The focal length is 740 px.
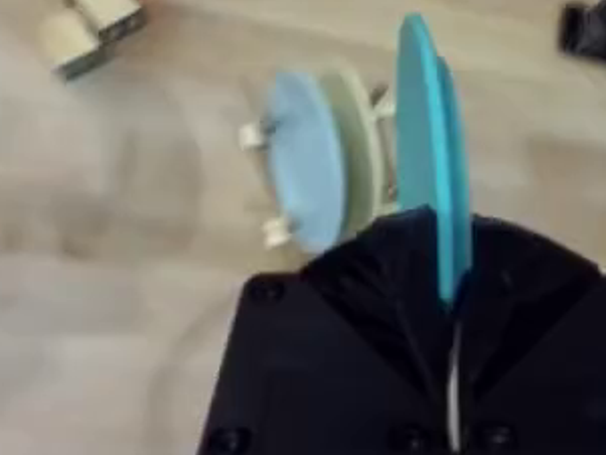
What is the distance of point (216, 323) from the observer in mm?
507

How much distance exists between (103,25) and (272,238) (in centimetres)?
17.3

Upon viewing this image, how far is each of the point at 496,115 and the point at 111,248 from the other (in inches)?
11.37

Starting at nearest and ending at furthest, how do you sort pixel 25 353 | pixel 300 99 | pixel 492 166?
pixel 300 99
pixel 25 353
pixel 492 166

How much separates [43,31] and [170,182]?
12.0cm

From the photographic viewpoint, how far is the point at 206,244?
0.513 m

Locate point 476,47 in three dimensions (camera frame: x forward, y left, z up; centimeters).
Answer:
(55.7, -13.4, 14.1)

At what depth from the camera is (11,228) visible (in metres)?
0.501

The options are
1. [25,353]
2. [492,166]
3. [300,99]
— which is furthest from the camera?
[492,166]

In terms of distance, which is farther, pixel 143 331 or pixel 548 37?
pixel 548 37

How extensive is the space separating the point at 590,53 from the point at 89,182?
0.383 metres

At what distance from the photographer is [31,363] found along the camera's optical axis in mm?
492

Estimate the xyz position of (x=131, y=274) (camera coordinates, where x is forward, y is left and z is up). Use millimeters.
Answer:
(505, 107, -30)

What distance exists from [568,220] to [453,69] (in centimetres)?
14.8

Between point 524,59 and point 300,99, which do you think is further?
point 524,59

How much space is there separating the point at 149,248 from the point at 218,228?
44 mm

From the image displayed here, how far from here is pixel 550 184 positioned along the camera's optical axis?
1.803 feet

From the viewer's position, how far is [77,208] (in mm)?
507

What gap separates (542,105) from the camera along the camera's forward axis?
55.8 centimetres

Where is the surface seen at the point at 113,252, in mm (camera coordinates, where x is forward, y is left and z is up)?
(506, 118, -15)

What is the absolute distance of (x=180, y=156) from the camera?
1.702 feet

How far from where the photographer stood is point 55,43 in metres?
0.489

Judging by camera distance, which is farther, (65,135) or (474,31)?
(474,31)
